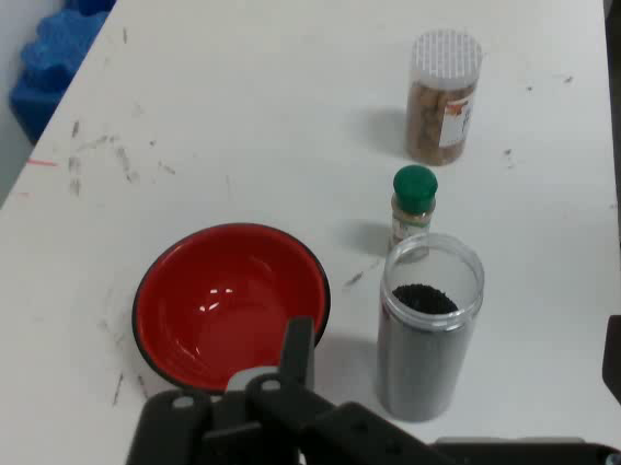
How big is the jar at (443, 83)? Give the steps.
True span: about 12.9 cm
Edges: (438, 164), (448, 30)
Apparent span = sqrt((448 - 438)^2 + (164 - 30)^2) = 134 px
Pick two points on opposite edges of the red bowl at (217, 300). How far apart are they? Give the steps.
True span: about 15.4 cm
Edges: (138, 346), (316, 259)
Apparent span = sqrt((316 - 138)^2 + (346 - 259)^2) = 198 px
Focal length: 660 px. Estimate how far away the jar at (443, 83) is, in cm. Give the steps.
Depth = focal length * true span / apparent span = 660 * 12.9 / 134 = 63.5 cm
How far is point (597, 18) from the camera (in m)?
0.801
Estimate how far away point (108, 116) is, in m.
0.722
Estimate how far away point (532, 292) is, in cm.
59.7
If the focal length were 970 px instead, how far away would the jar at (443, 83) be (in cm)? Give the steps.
Depth = focal length * true span / apparent span = 970 * 12.9 / 134 = 93.4 cm
